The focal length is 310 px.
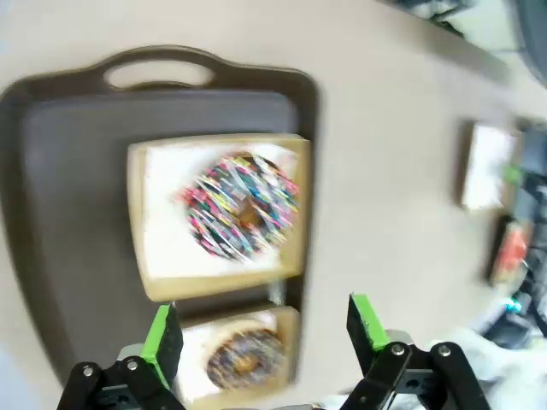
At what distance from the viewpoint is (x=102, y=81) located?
0.672 feet

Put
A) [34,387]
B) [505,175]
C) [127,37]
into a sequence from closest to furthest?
1. [127,37]
2. [34,387]
3. [505,175]

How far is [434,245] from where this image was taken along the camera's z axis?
441 millimetres

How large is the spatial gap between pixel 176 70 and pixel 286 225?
0.167 meters

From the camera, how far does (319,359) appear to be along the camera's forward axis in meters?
0.408

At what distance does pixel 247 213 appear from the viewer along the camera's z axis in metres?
0.258

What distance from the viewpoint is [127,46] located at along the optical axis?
21.4cm

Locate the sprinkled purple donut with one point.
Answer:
(241, 206)

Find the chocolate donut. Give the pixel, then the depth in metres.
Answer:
[244, 361], 0.310 metres

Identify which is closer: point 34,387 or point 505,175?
point 34,387

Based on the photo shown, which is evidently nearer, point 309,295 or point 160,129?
point 160,129

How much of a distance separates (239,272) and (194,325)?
0.248ft

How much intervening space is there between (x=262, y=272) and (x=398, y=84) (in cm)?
26.2

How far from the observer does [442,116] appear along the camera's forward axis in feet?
1.208

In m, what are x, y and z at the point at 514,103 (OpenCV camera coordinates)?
(0.468, -0.204, 0.444)

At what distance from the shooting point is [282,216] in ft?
0.888

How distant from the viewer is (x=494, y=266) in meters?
0.545

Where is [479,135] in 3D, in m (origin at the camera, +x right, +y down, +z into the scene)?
(0.326, -0.116, 0.405)
